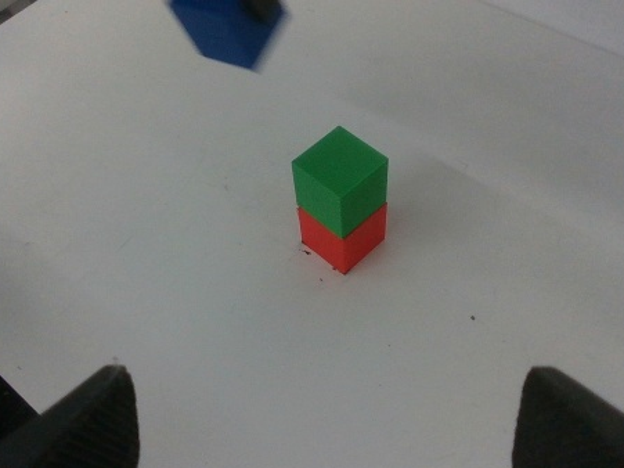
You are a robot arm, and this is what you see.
- Measured only along the gripper's pointing direction, how far away from the fingertips is the green cube in centimeters?
= 32.5
- Does the green cube lie on the left-hand or right-hand side of the gripper?
= right
